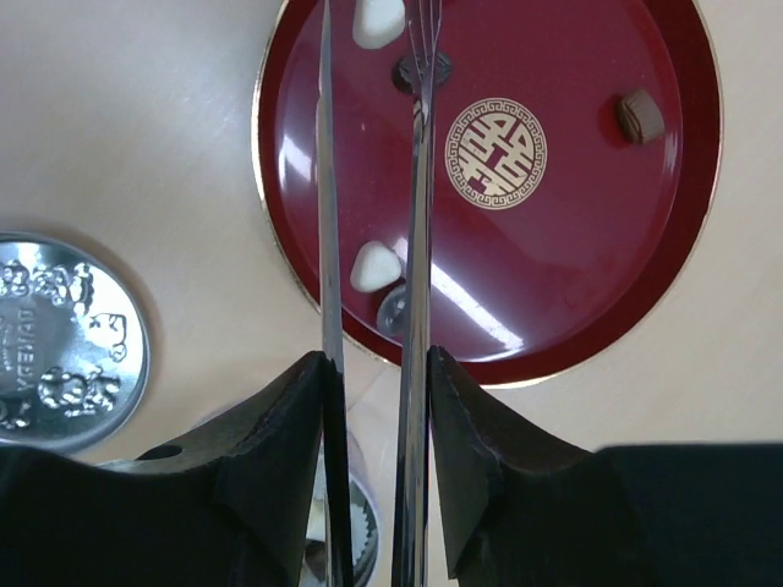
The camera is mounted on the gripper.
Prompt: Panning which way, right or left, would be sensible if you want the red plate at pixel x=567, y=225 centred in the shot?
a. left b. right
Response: b

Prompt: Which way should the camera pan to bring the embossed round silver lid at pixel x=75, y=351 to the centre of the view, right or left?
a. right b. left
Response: b

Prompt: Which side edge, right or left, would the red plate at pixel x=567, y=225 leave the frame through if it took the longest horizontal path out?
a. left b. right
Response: a

